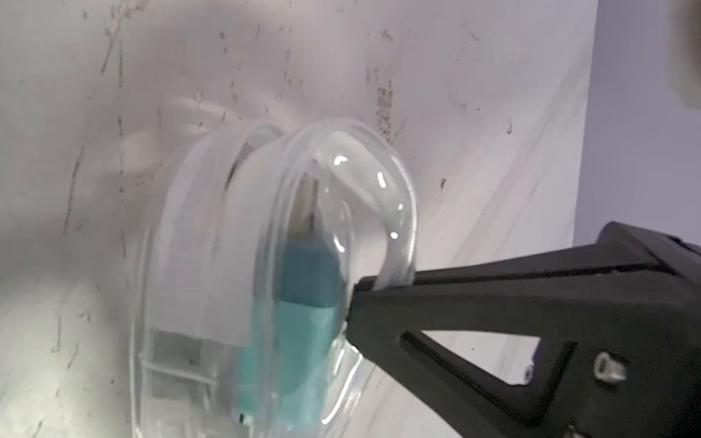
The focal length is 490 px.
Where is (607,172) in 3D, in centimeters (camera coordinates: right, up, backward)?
(24.5, 4.1, -57.3)

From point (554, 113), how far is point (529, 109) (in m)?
0.06

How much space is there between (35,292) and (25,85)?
44mm

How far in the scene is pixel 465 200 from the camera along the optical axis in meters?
0.31

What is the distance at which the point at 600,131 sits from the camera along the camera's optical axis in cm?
56.6

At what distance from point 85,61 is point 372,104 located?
127mm

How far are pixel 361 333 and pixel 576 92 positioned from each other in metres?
0.39

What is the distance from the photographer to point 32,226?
0.328 feet

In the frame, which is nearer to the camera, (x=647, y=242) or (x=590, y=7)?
(x=647, y=242)

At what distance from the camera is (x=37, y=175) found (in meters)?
0.10

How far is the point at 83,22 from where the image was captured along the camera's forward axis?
10.6 centimetres

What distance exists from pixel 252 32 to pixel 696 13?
11.0cm

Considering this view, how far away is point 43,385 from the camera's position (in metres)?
0.10

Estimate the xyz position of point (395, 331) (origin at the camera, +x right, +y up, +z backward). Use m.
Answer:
(0.012, -0.031, -0.152)

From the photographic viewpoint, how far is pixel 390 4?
21.6cm

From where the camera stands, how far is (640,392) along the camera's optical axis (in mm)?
134

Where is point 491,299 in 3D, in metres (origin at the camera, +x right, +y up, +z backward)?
(0.035, -0.020, -0.144)

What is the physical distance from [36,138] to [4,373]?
51 millimetres

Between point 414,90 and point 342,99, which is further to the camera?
point 414,90

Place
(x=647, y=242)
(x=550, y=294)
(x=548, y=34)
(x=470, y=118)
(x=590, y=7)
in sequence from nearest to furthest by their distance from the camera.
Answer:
(x=550, y=294) < (x=647, y=242) < (x=470, y=118) < (x=548, y=34) < (x=590, y=7)

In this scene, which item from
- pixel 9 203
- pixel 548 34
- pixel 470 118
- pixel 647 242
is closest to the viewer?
pixel 9 203

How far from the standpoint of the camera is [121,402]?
12.5 centimetres

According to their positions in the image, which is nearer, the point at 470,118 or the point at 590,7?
the point at 470,118
